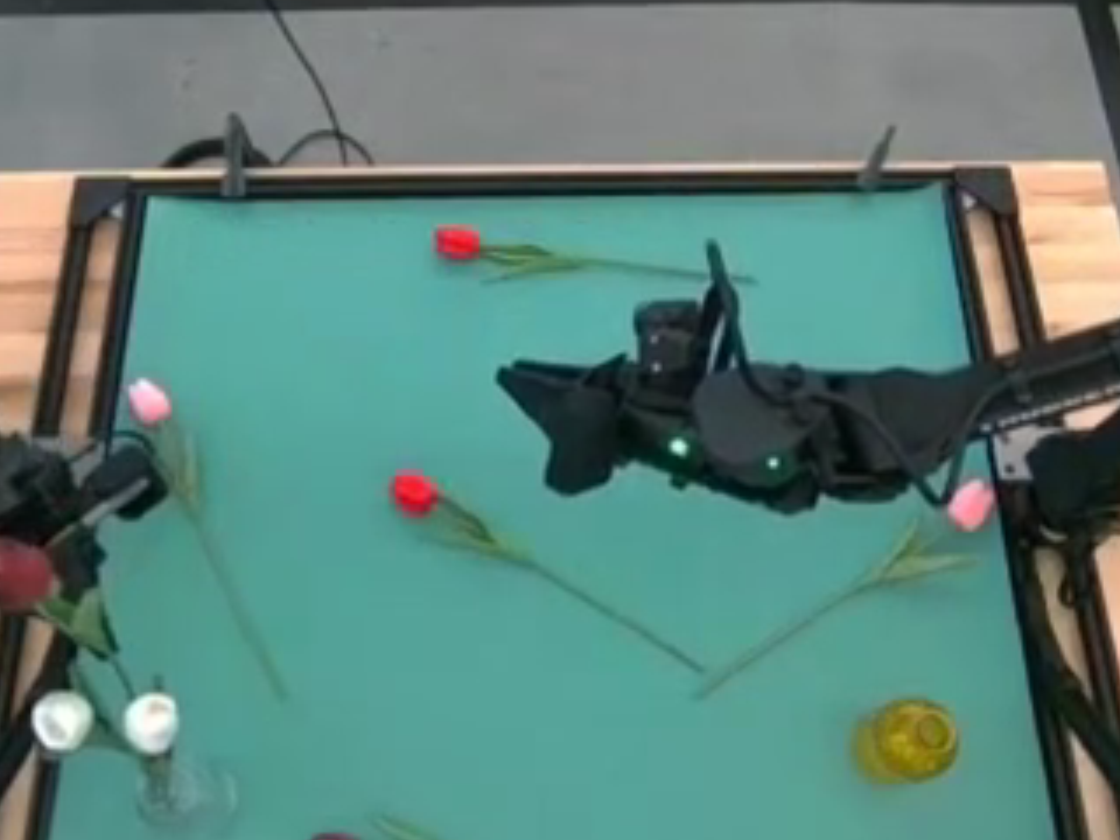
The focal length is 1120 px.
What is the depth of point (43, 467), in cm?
67.9
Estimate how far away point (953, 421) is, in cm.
67.7
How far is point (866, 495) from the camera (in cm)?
67.4
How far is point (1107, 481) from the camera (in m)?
0.875
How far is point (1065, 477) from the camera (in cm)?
89.4
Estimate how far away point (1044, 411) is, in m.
0.674
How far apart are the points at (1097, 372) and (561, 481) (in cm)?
32.3
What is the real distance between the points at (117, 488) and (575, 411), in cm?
30.2
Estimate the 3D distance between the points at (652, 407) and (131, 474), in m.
0.339
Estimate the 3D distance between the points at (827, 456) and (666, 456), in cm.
10.3
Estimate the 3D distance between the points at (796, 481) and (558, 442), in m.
0.158
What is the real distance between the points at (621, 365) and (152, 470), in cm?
32.0
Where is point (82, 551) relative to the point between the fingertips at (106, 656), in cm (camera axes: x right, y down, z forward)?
-2.3, -6.3, 1.8
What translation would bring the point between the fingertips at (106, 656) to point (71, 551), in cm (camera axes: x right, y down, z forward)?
-2.3, -6.5, 0.4
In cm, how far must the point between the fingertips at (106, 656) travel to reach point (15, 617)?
7.2
